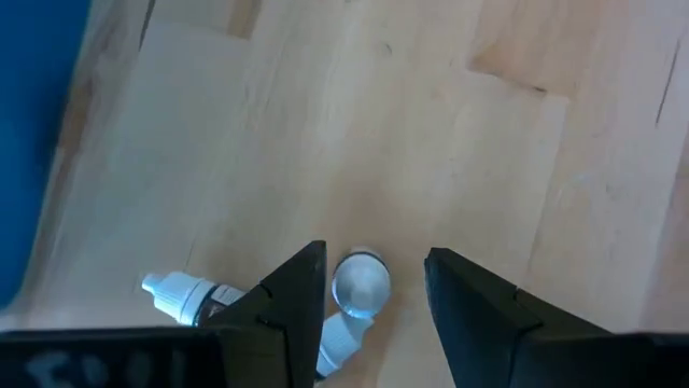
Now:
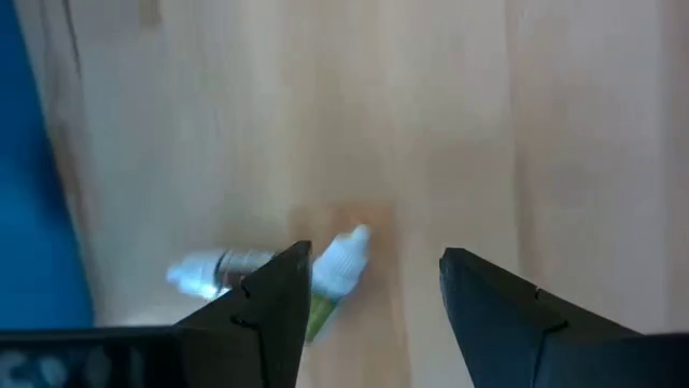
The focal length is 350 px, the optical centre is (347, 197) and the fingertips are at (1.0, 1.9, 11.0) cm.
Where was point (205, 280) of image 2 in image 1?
[189, 303]
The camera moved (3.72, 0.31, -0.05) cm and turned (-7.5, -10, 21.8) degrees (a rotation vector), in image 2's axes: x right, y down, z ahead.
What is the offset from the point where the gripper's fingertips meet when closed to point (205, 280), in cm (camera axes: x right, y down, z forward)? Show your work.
Match in image 1: (189, 303)
Lens distortion: small
With the camera's turn undone = (189, 303) rotated by (7.5, 10, -21.8) degrees = (298, 287)
Parallax in x = 298 - 205 = 93 px
Pixels from centre = 298 - 347 = -49 px
Depth = (focal length * move right - pixels from centre * move ahead) / parallax = (350 * 3.72 - (-49) * (-0.05)) / 93 = (1302 - 2.45) / 93 = 1299.55 / 93 = 14.0 cm
Right of the camera = (x - centre x) * depth / focal length = (205 - 347) * 14.0 / 350 = -5.7 cm
Down from the camera = (y - centre y) * depth / focal length = (280 - 197) * 14.0 / 350 = 3.3 cm
Offset = (right, down, depth) - fingertips = (-5.7, 3.3, 14.0) - (1.0, 1.9, 11.0) = (-6.7, 1.4, 3.0) cm
Would the fingertips close on that exact spot? no
